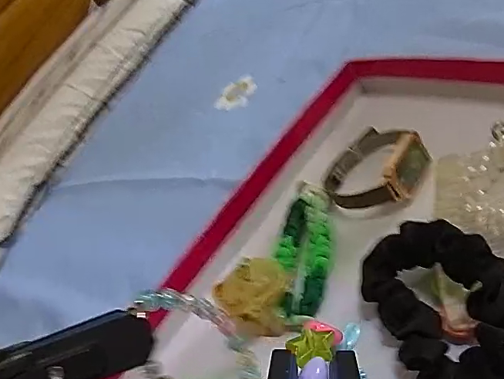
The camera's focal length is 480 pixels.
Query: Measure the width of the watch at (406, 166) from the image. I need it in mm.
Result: Something like 58 mm.
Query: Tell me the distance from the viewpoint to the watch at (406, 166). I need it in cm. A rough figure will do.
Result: Somewhere near 25 cm.
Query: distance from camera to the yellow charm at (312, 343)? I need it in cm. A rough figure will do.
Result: Approximately 14 cm.
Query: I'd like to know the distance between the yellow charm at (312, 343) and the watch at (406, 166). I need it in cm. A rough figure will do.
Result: They're about 14 cm apart.
